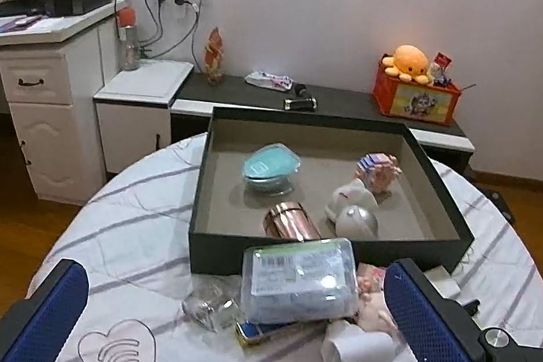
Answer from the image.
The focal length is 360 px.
Splitting the picture with one vertical line so the copper cup and the pastel cube seen at (378,171) land on different sides, which side gets the pastel cube seen at (378,171): right or left?
Options: left | right
right
If I push the white charger from its left side, will it move away from the centre or toward the centre of the photo?
Options: toward the centre | away from the centre
away from the centre
